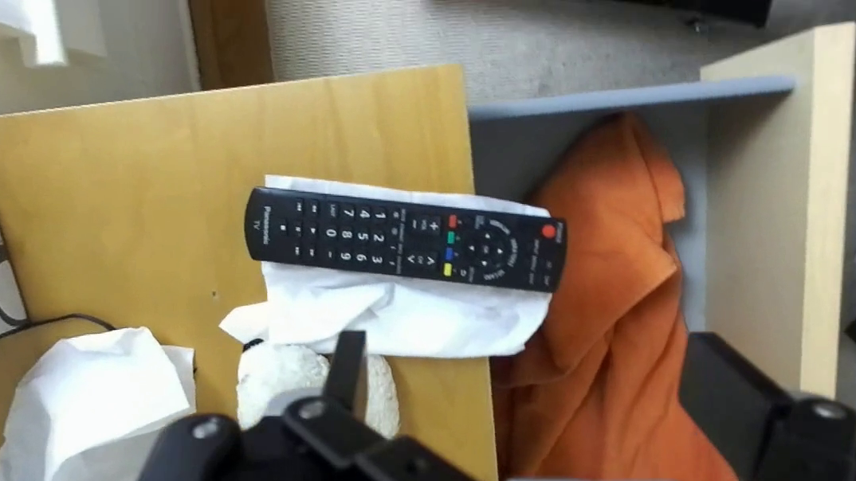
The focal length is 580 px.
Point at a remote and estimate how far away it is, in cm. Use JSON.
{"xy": [313, 229], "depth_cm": 38.4}
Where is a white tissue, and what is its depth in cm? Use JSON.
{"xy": [107, 387], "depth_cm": 40.4}
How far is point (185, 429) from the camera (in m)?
0.105
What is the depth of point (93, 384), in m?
0.406
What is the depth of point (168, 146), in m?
0.404
